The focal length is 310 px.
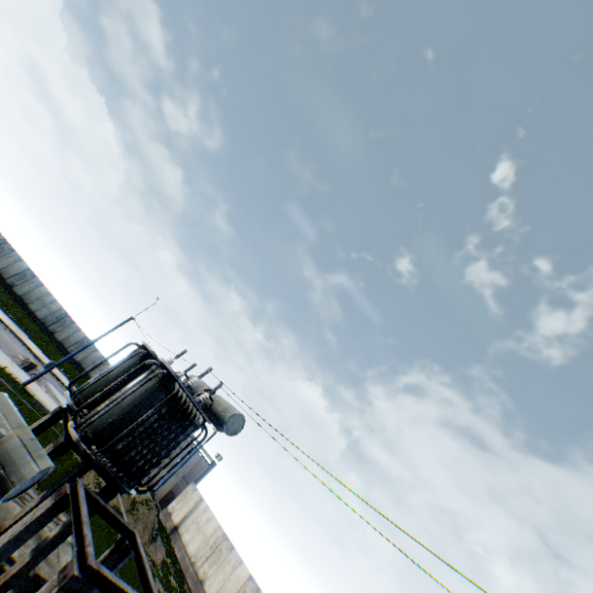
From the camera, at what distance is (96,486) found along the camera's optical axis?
18.6 meters

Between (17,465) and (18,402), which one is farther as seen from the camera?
(18,402)

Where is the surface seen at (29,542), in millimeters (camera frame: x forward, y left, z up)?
(10786, 9356, -8582)

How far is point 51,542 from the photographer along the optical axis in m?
8.42

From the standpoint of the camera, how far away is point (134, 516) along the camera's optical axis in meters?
20.4

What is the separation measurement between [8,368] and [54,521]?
1211 cm

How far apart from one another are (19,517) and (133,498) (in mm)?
13791

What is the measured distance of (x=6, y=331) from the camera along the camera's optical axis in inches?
1021

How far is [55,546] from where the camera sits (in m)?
8.50

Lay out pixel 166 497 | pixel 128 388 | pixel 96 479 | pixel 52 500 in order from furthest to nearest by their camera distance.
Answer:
pixel 166 497, pixel 96 479, pixel 128 388, pixel 52 500

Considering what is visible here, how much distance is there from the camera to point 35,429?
960cm

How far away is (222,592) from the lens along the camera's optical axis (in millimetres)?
21375

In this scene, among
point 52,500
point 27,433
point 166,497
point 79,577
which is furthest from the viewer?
point 166,497

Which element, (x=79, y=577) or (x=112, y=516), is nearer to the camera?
(x=79, y=577)

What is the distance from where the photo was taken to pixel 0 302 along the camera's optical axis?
30022mm

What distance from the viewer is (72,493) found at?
21.8 feet

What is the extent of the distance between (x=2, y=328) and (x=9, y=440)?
28.4 metres

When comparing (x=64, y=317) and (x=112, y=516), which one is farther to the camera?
(x=64, y=317)

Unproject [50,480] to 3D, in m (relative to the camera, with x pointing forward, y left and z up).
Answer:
(14.40, 11.57, -8.59)

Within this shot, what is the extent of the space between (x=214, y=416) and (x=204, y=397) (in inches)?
39.9

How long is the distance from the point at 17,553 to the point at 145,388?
23.7 feet

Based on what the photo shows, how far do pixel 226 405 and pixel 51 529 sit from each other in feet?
30.4

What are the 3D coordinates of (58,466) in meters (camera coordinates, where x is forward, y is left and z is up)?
(15.64, 12.13, -8.59)
